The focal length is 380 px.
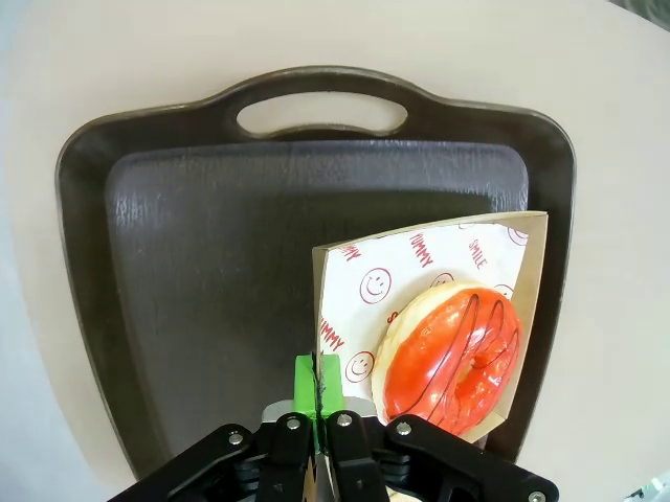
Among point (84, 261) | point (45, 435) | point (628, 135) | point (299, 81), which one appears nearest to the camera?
point (299, 81)

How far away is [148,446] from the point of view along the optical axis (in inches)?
8.99

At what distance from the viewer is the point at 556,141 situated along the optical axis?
0.184 m

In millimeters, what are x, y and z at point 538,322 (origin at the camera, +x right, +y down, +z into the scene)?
(136, 41, 217)

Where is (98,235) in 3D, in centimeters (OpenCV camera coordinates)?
(-13.0, -1.3, 18.8)

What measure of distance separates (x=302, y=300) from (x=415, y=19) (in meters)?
0.176

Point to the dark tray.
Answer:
(208, 260)

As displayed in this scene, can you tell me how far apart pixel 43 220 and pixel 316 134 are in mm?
178

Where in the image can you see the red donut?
[452, 355]

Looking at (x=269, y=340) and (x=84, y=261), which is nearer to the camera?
(x=84, y=261)

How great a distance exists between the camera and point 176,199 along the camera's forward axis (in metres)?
0.195

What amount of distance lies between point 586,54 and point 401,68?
14.6 centimetres

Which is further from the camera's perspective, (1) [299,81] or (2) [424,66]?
(2) [424,66]

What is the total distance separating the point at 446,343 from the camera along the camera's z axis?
0.521 feet

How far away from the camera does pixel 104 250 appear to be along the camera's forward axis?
0.193 m

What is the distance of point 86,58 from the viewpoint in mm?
169

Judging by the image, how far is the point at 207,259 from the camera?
20.5cm

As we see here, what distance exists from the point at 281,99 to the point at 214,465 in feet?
0.561

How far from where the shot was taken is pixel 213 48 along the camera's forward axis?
0.178 metres
